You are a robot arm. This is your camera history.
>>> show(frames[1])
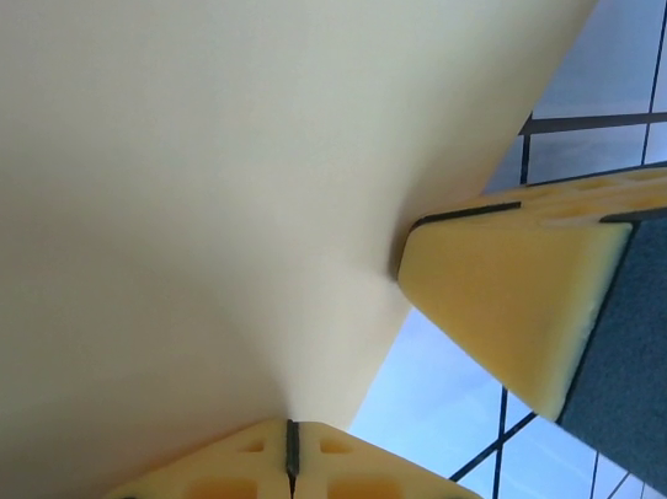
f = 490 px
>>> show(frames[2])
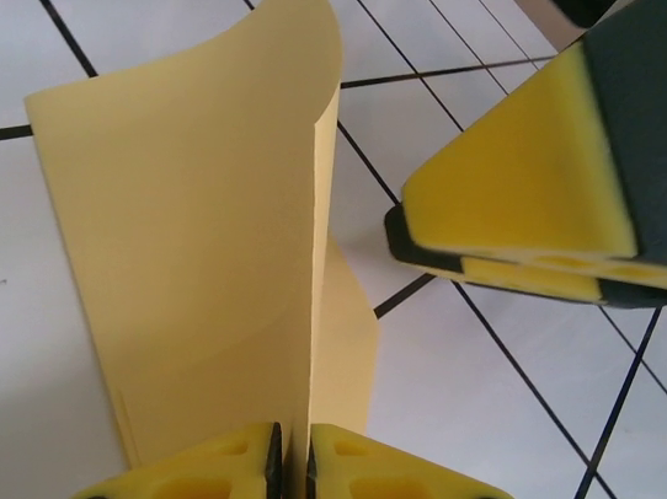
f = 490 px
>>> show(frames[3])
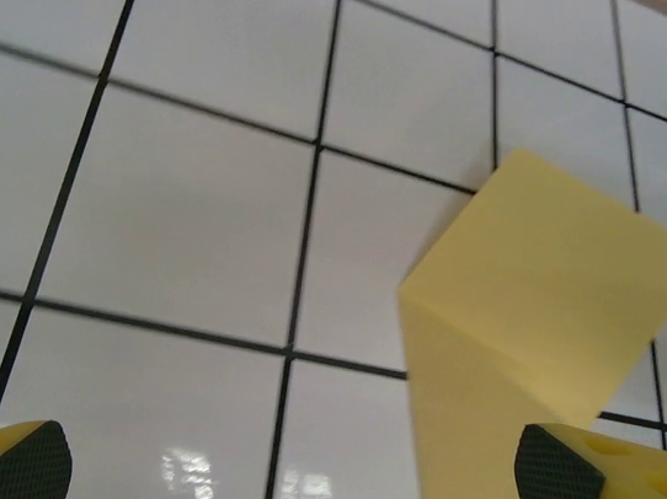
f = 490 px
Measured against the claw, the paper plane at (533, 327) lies right.
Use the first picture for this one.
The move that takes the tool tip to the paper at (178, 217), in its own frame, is 1.7 centimeters left, 4.7 centimeters up and 0.0 centimeters back.
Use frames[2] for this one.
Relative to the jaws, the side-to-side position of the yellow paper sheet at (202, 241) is 2.8 centimeters left.
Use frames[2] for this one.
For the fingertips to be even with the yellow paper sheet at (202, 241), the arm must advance 7.0 centimeters.
